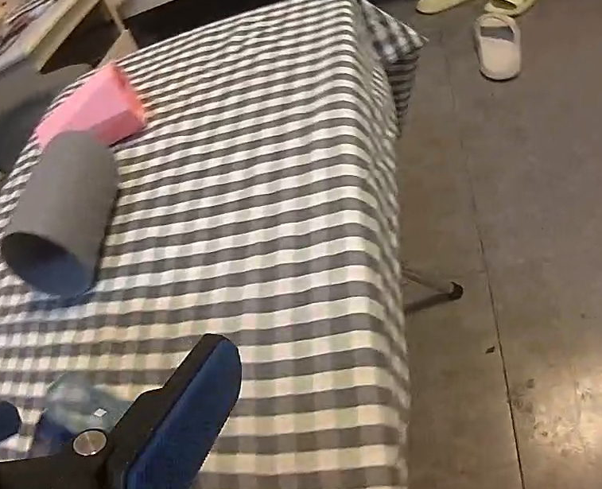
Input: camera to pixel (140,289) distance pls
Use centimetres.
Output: approx. 30.2 cm
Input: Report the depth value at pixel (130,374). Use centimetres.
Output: approx. 26.5 cm
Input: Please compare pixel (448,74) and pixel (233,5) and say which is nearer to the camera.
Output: pixel (448,74)
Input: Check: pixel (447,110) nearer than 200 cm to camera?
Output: yep
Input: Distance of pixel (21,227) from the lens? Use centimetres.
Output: approx. 27.6 cm
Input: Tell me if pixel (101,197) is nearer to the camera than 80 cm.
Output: yep
